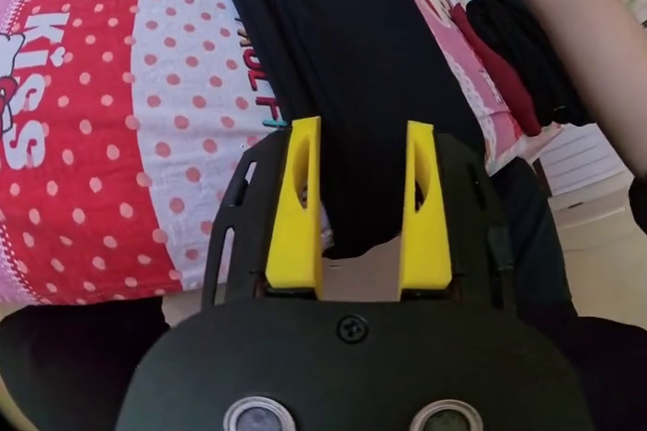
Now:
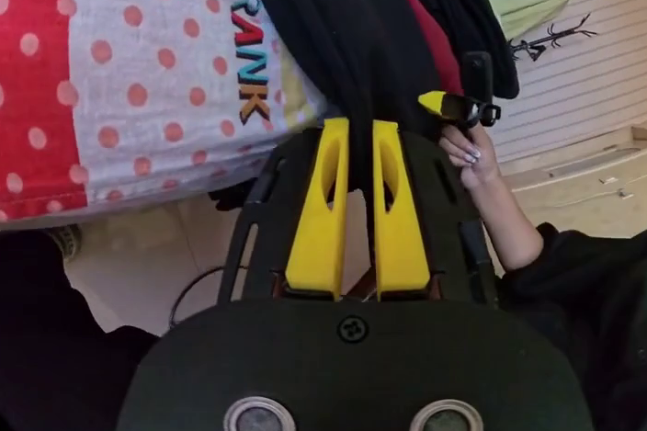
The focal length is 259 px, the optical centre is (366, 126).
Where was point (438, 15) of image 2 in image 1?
[501, 49]
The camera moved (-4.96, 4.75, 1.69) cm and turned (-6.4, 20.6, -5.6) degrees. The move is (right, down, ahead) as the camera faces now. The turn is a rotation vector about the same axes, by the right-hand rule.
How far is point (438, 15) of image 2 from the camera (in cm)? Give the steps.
Match in image 1: (501, 49)
Lens distortion: too large to triangulate
Estimated depth: about 57.2 cm
